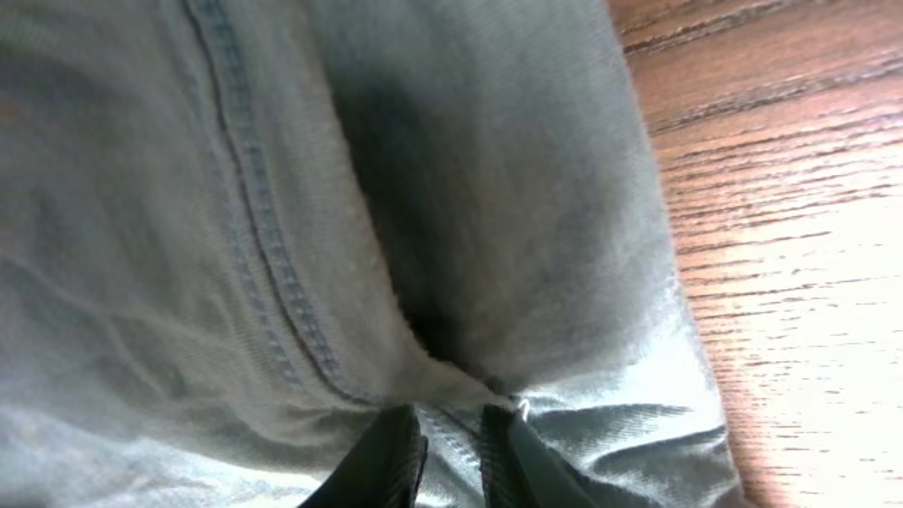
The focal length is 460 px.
lateral delta fingertips to the fabric located at (333, 225)
Answer in millimeters. A rough figure will do.
=> left by 19 mm
